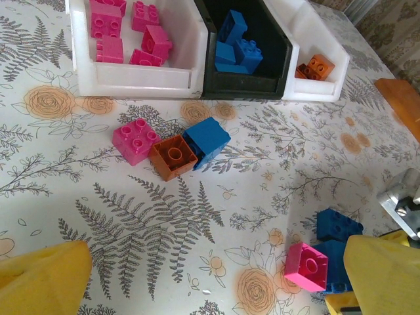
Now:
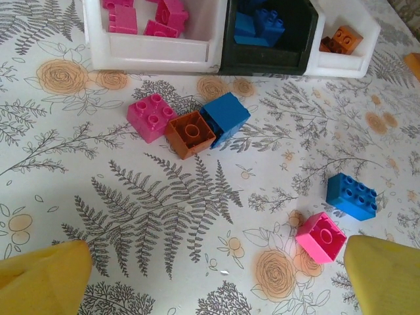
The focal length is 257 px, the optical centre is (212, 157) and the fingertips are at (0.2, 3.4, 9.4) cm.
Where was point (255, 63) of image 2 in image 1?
[235, 90]
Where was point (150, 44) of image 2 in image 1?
[136, 73]
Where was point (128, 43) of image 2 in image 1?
[115, 72]
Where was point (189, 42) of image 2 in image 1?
[173, 71]
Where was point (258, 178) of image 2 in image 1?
[239, 198]
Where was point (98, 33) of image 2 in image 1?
[85, 62]
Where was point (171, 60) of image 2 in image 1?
[155, 86]
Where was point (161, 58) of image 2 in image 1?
[146, 85]
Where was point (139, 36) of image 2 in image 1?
[125, 65]
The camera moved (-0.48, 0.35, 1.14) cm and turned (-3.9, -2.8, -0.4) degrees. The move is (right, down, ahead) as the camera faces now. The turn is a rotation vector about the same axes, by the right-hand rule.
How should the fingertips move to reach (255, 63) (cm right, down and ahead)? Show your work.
In image 1: (235, 90)
Lens distortion: small
With the camera's turn undone = (235, 90) rotated by (3.9, 2.8, 0.4) degrees = (249, 71)
Shift in y = 71 - 63 = 8 px, too small to triangulate
Depth by eye: about 27.9 cm
Right of the camera = (x - centre x) * depth / focal length = (255 - 212) * 27.9 / 257 = 4.7 cm
Down from the camera = (y - centre y) * depth / focal length = (63 - 157) * 27.9 / 257 = -10.2 cm
From the fingertips = (right, down, depth) - fingertips = (4.7, -10.2, 27.9) - (0.2, 3.4, 9.4) = (4.5, -13.6, 18.5) cm
Is that point where the fingertips would close? no
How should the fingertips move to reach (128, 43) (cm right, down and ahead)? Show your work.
In image 1: (115, 72)
Lens distortion: small
With the camera's turn undone = (115, 72) rotated by (3.9, 2.8, 0.4) degrees = (128, 53)
Shift in y = 53 - 43 = 10 px
Pixels from centre = 53 - 157 = -104 px
Depth = (focal length * move down - pixels from centre * move ahead) / shift = (257 * 0.35 - (-104) * 1.14) / 10 = (89.95 - (-118.56)) / 10 = 208.51 / 10 = 20.9 cm
Right of the camera = (x - centre x) * depth / focal length = (128 - 212) * 20.9 / 257 = -6.8 cm
Down from the camera = (y - centre y) * depth / focal length = (43 - 157) * 20.9 / 257 = -9.3 cm
From the fingertips = (right, down, depth) - fingertips = (-6.8, -9.3, 20.9) - (0.2, 3.4, 9.4) = (-7.0, -12.7, 11.5) cm
Is that point where the fingertips would close? no
